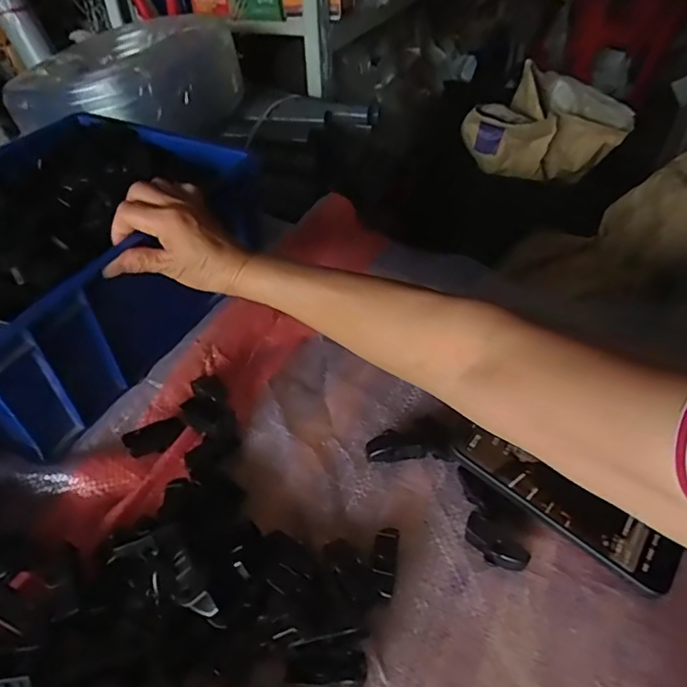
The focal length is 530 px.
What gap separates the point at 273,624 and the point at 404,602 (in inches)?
3.50

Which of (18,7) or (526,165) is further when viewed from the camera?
(18,7)

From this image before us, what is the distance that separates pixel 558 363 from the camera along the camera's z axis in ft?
0.974

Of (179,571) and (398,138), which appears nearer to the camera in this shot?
(179,571)

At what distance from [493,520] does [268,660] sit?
173mm

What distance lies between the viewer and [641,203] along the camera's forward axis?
0.861 m

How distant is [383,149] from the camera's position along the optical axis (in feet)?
4.027

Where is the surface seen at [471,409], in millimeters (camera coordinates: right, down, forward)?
(85, 44, 353)

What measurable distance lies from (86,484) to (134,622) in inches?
4.92

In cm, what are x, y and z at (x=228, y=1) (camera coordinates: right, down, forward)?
(-22.0, -65.4, 101.8)

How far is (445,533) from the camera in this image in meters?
0.382

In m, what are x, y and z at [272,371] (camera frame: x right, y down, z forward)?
(-0.064, 0.026, 0.482)

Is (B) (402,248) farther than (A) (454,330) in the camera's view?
Yes

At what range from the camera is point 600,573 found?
1.171ft

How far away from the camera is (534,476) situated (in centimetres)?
38.2

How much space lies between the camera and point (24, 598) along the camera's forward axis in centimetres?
33.3

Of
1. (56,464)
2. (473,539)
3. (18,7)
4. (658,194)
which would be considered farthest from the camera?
(18,7)

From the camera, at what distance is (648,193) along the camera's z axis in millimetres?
841

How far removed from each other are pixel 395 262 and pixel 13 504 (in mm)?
430

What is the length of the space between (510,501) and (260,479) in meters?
0.183

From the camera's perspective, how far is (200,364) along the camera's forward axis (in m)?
0.482

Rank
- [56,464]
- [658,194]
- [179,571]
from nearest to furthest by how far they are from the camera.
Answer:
[179,571] → [56,464] → [658,194]

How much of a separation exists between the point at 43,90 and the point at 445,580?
858 millimetres
